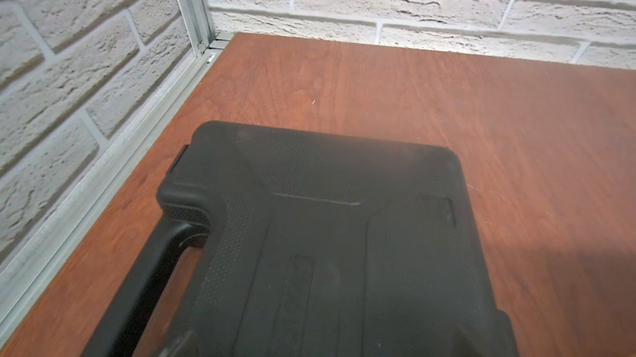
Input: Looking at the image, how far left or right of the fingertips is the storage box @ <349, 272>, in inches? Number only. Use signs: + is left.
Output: -0.4
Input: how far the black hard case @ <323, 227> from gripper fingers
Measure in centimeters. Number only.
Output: 5.6
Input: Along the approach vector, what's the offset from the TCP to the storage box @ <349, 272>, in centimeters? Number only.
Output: 3.4
